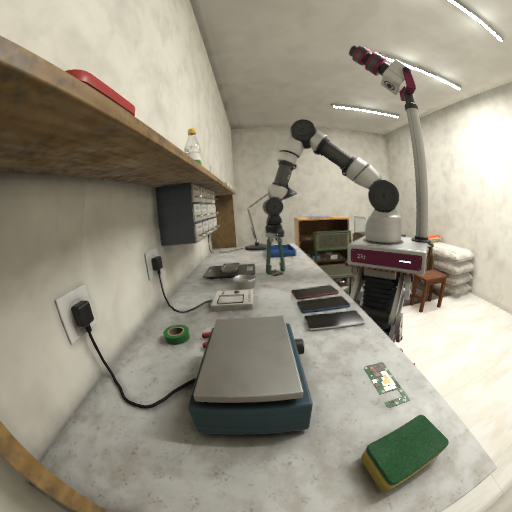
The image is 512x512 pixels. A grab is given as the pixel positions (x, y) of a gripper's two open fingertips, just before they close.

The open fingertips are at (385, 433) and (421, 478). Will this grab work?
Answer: Yes

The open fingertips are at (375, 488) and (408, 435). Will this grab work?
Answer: No

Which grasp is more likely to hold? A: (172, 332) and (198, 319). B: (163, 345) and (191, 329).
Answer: B

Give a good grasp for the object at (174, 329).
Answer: [[160, 339], [194, 332]]

